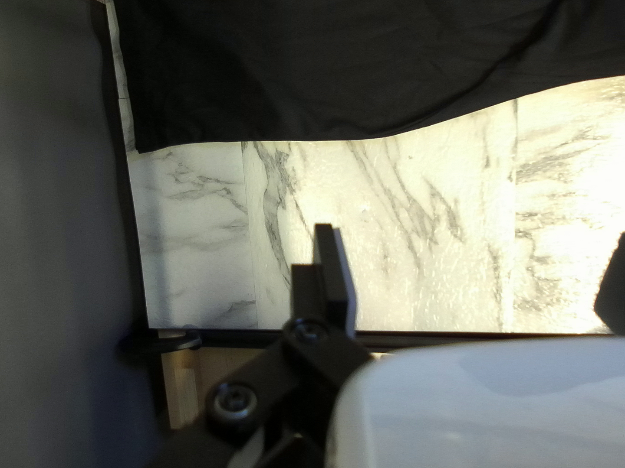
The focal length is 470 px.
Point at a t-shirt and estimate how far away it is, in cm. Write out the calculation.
Position in the image: (342, 69)
Edges: (127, 75), (619, 75)
Span in pixels = 619 - 127 = 492 px
Physical span: about 53.9 cm
Depth = focal length * physical span / span in pixels = 470 * 53.9 / 492 = 51.5 cm
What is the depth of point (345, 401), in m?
0.075
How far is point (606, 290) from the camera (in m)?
0.145
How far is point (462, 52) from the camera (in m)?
0.494
